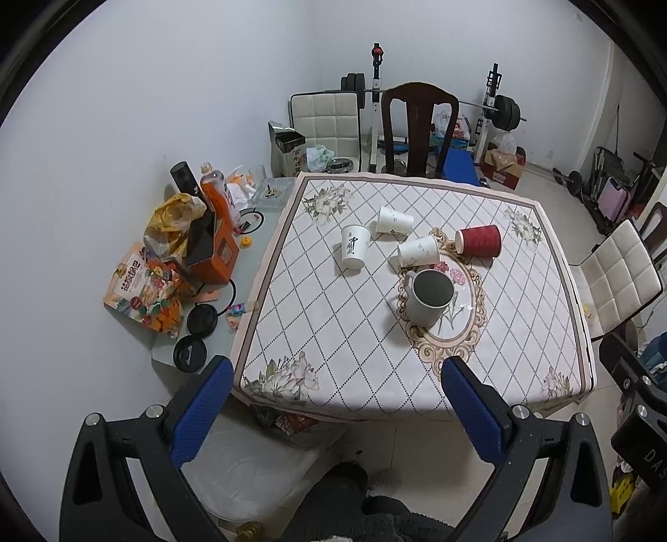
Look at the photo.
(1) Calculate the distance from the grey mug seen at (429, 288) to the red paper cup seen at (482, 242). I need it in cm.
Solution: roughly 21.7 cm
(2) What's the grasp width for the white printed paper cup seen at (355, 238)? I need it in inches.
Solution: Something like 2.3 in.
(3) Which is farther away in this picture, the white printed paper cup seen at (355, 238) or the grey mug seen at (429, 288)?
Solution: The white printed paper cup is the more distant one.
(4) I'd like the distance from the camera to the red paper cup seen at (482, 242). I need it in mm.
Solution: It's 536 mm away.
